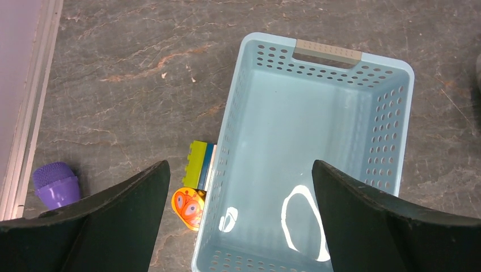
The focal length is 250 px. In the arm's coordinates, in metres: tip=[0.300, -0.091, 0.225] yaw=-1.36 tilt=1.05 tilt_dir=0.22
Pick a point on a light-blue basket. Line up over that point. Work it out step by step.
Light-blue basket: pixel (311, 111)
Where the gripper would land: (244, 173)
Offset right in the picture ≈ 0.100 m
Offset up in the picture ≈ 0.090 m
Picture right, in the arm's axes = (cos(yaw), sin(yaw)) = (cos(-1.36), sin(-1.36)) = (0.209, -0.978)
Picture up, in the arm's axes = (-sin(yaw), cos(yaw)) = (0.978, 0.209)
Move = offset right * picture right + offset up * picture up = 0.100 * (0.209, -0.978) + 0.090 * (0.978, 0.209) = (0.109, -0.079) m
Goal = tip + move = (0.300, -0.091) + (0.109, -0.079) = (0.409, -0.170) m
Length of the move = sqrt(0.109^2 + (-0.079)^2) = 0.135 m
Already lined up (within 0.02 m)? 0.135 >= 0.02, so no
